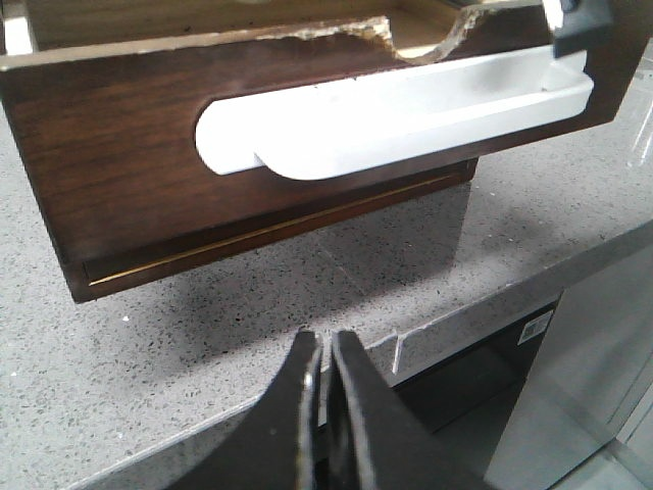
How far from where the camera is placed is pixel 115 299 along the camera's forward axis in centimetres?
35.0

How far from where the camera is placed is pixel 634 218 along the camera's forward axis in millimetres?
451

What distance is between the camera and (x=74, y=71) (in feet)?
0.540

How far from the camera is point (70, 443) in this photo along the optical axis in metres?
0.265

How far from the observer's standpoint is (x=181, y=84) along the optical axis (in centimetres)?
18.4

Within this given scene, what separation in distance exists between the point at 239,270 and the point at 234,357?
8.2 cm

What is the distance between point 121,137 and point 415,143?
11.3 cm

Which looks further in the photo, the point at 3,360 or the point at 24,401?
the point at 3,360

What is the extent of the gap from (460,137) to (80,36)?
28.7 centimetres

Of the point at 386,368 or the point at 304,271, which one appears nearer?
the point at 386,368

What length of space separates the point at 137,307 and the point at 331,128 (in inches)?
8.15

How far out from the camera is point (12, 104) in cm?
16.1

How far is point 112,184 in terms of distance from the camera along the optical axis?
189mm

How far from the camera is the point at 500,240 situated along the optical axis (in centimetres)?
42.1

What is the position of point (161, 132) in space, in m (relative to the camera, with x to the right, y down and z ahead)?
(-0.062, -0.034, 0.188)

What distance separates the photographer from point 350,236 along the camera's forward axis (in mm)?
417

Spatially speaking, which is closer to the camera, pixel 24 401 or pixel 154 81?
pixel 154 81

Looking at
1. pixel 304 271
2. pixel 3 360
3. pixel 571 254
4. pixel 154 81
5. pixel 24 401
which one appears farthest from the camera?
pixel 571 254

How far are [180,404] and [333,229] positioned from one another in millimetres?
192

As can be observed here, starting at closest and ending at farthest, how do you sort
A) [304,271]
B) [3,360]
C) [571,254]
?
[3,360] < [304,271] < [571,254]

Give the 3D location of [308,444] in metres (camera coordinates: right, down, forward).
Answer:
(-0.003, 0.030, 0.070)

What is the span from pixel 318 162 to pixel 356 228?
242 millimetres

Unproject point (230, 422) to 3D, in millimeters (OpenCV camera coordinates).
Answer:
(-54, 110, 283)
